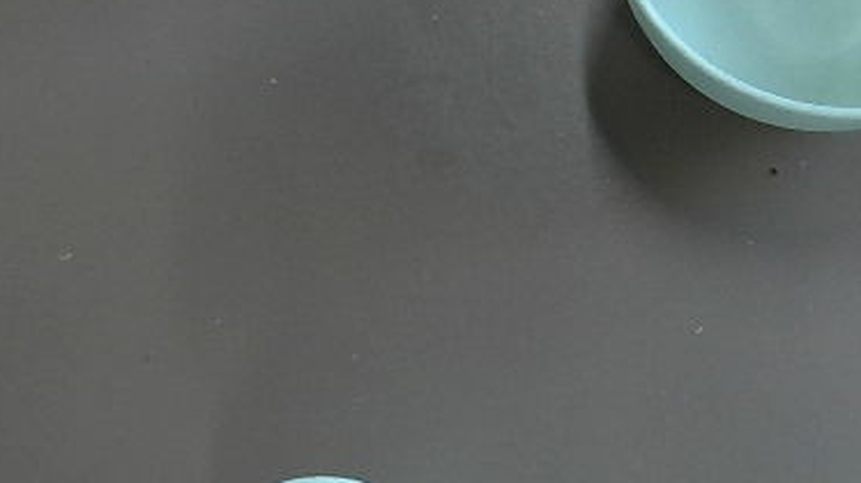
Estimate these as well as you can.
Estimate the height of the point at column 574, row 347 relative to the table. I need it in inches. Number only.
0.0
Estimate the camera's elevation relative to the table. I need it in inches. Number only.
13.3
